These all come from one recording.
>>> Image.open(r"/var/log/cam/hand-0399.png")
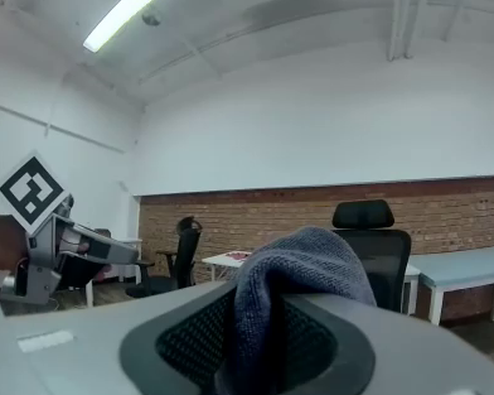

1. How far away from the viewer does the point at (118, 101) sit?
about 2.73 m
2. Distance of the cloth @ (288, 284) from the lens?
about 0.09 m
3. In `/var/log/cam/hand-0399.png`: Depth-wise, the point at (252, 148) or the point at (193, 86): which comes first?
the point at (252, 148)
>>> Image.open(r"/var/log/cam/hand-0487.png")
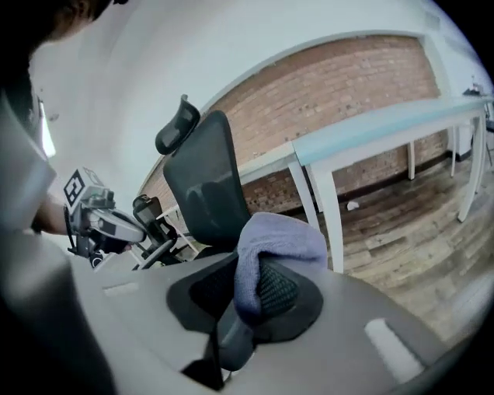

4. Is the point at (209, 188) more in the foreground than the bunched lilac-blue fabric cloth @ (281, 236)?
no
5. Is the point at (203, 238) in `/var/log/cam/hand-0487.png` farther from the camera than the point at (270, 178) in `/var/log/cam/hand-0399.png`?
no
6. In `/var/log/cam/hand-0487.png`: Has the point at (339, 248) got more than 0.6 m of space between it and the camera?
no
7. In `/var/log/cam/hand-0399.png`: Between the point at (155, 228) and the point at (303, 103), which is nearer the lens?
the point at (303, 103)
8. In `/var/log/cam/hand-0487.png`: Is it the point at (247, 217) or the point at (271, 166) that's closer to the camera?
the point at (247, 217)
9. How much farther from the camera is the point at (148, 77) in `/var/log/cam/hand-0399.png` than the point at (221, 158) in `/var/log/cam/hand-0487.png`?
2.08 m
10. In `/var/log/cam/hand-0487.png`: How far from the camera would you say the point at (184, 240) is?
about 2.21 m
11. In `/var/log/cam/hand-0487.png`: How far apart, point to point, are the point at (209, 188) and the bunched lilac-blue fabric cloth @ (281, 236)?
about 0.40 m
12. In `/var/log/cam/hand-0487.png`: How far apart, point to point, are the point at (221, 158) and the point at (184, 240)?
about 2.44 m
